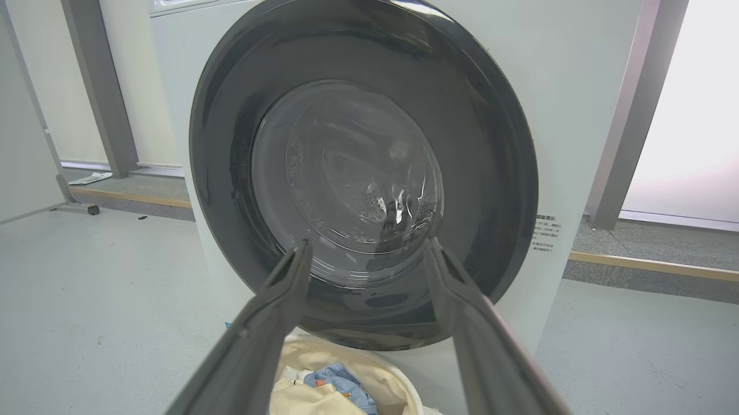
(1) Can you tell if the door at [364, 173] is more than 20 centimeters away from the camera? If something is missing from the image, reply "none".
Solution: Yep
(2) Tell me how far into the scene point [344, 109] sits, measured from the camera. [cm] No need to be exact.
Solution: 37 centimeters
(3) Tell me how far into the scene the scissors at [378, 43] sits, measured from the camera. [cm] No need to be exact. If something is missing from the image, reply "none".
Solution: none
